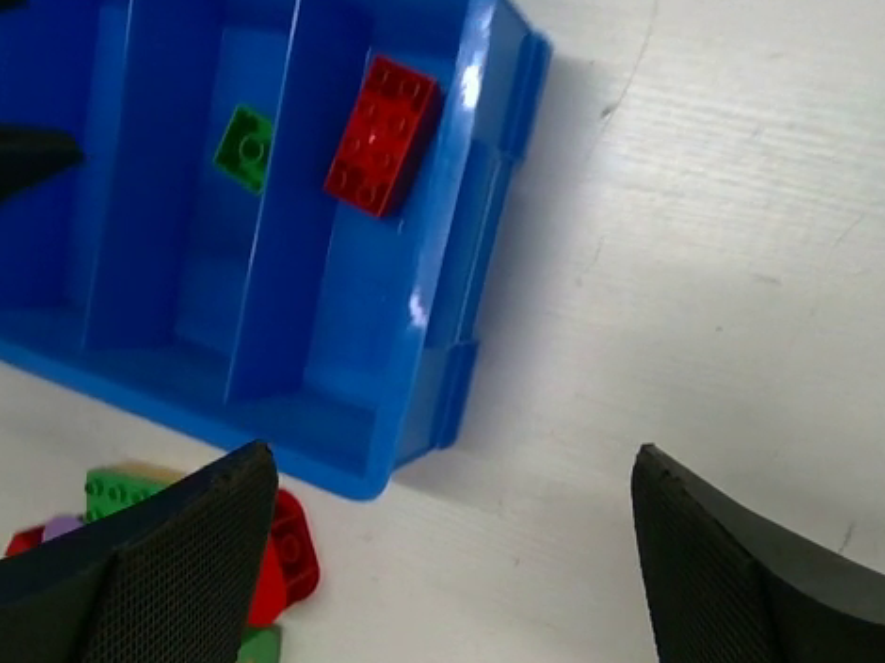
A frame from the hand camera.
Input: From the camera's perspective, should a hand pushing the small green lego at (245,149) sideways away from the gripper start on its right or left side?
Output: right
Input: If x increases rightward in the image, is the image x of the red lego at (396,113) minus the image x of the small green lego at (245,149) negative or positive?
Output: positive
